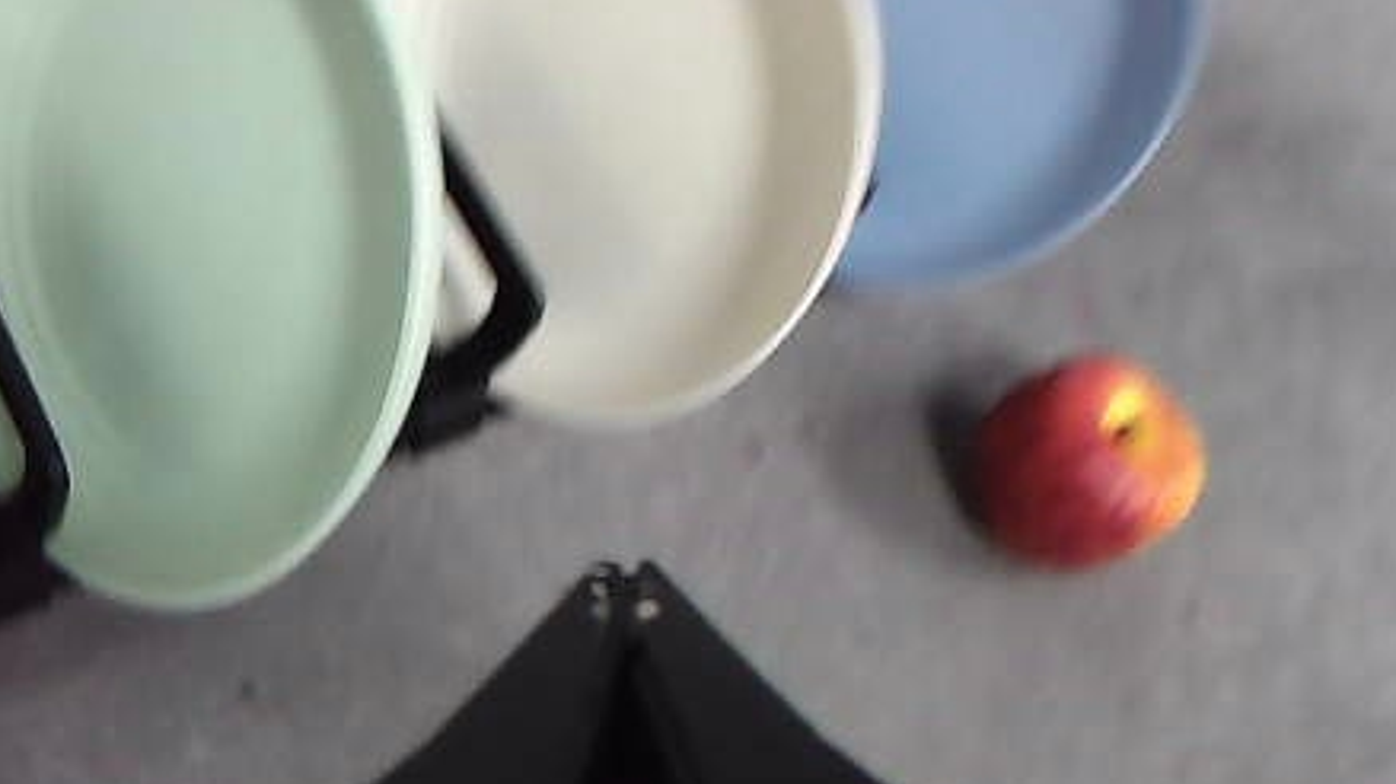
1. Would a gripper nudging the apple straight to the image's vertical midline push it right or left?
Left
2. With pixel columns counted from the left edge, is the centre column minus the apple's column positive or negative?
Negative
